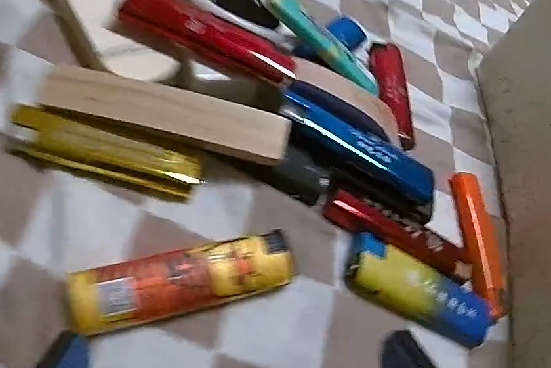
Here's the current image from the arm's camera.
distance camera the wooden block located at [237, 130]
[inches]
5.8 inches
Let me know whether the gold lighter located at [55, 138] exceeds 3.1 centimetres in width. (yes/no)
No
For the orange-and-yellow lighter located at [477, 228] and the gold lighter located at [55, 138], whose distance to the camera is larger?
The orange-and-yellow lighter
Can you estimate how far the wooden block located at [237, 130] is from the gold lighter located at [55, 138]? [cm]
6.8 centimetres
